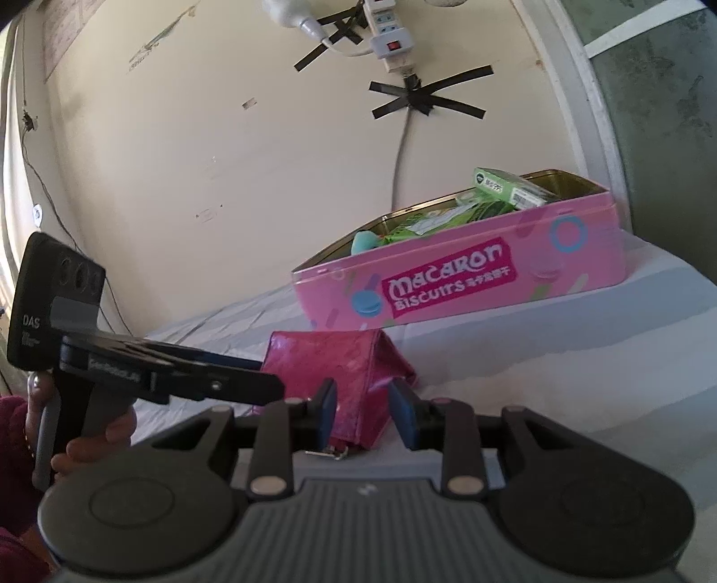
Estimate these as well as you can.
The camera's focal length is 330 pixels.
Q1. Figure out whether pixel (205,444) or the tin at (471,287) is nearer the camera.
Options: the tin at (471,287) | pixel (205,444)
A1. pixel (205,444)

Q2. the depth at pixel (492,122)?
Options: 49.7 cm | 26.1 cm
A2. 49.7 cm

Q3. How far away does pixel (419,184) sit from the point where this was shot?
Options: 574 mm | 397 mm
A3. 574 mm

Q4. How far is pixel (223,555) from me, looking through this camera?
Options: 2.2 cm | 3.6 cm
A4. 3.6 cm

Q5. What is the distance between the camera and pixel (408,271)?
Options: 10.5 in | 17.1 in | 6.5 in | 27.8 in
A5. 10.5 in

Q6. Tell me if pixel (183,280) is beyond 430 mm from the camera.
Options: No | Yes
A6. Yes

